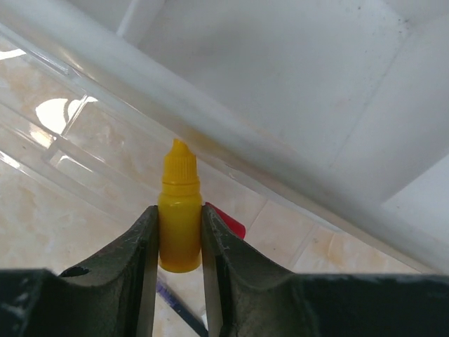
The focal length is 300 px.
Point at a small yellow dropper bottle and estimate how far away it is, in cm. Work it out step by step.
Location: (179, 184)
Opposite edges: (158, 206), (201, 206)
Apparent size = 201 - 158 = 43 px
Real size: about 1.9 cm
Depth = focal length * real size / apparent size = 300 * 1.9 / 43 = 13.3 cm
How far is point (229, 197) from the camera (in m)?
0.296
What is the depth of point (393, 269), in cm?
34.0
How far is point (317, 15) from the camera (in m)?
0.077
